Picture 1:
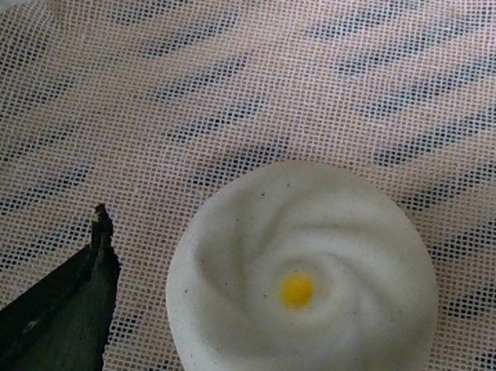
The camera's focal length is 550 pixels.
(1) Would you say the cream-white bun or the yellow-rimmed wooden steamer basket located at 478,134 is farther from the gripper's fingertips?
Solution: yellow-rimmed wooden steamer basket
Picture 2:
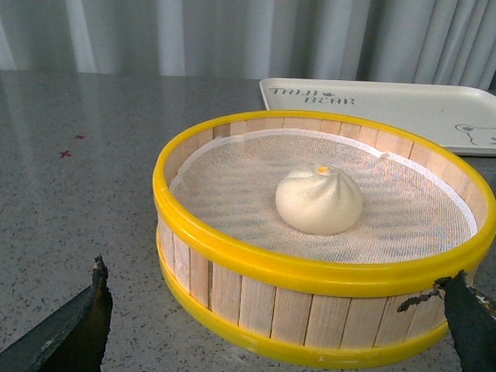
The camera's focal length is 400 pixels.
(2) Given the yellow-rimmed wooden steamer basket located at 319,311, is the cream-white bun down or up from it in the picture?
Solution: up
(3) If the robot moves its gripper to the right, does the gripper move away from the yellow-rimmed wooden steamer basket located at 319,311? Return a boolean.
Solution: false
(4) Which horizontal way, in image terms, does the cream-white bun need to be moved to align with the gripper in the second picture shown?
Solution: left
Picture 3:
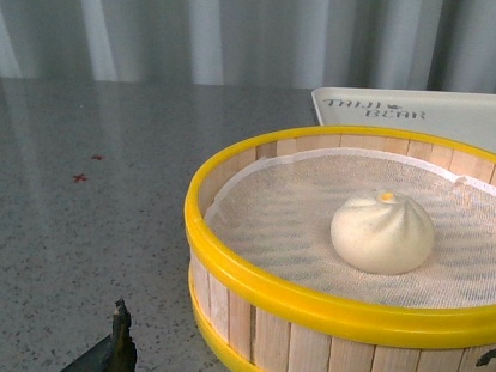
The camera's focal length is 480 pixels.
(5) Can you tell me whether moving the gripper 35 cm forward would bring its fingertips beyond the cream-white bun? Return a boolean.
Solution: true
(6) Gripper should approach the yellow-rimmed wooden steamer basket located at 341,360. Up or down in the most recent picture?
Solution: down
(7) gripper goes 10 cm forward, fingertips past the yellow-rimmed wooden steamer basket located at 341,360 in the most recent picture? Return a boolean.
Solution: true
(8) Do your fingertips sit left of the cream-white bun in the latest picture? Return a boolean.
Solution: true
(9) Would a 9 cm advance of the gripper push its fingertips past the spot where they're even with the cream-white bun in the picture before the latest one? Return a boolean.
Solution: false
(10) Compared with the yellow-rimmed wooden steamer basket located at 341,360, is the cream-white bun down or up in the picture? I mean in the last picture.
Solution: up
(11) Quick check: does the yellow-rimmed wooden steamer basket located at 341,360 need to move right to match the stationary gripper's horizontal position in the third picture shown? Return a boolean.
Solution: false
